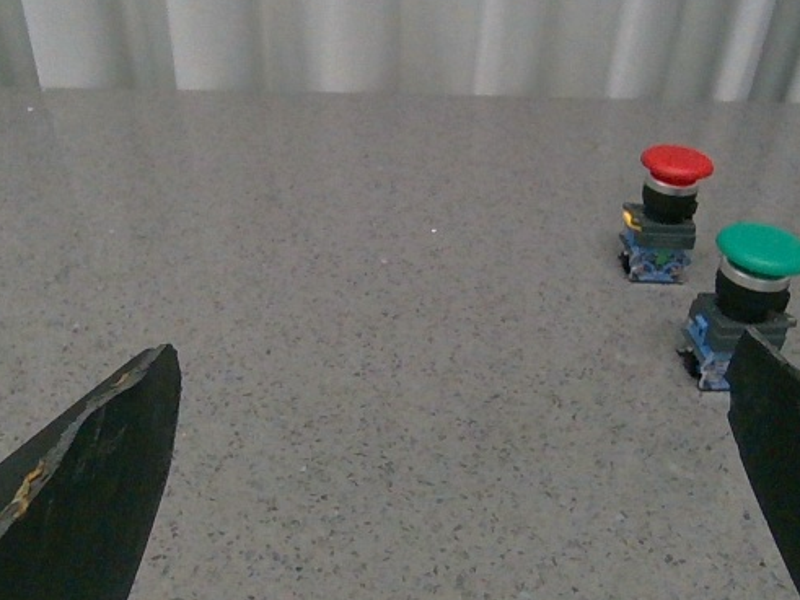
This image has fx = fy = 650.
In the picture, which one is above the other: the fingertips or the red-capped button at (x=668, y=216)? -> the red-capped button at (x=668, y=216)
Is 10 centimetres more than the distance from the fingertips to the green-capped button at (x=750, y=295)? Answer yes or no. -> no
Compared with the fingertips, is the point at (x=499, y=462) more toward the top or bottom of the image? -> bottom
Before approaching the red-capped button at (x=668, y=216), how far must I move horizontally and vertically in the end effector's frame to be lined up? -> right 15.4 centimetres; down 11.0 centimetres
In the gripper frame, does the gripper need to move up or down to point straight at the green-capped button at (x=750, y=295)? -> down
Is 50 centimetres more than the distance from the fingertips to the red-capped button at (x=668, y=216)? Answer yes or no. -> yes
